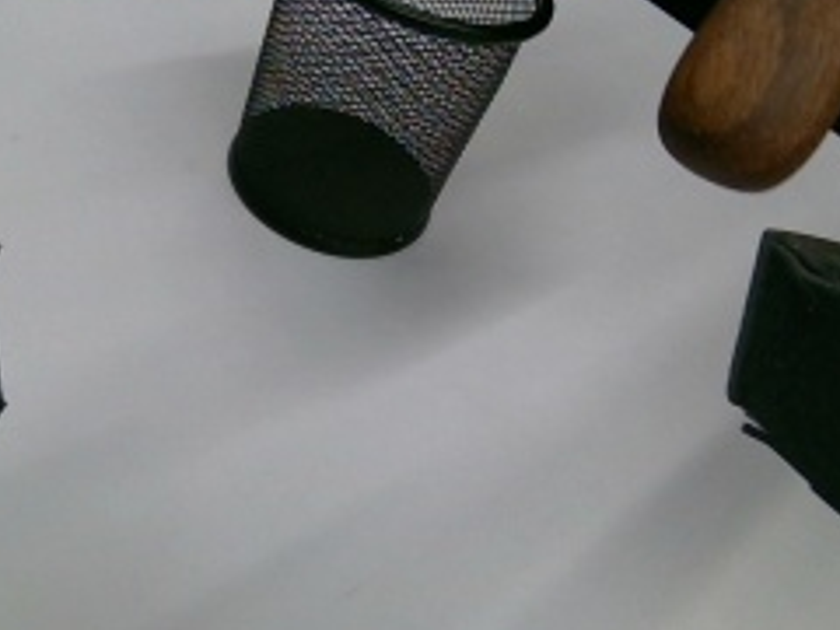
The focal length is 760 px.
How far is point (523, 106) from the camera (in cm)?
39.4
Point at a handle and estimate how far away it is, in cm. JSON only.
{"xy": [764, 71], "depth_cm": 13.4}
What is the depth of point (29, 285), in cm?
23.0
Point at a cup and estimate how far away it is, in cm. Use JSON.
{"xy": [348, 155], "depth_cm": 24.8}
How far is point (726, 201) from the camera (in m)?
0.387
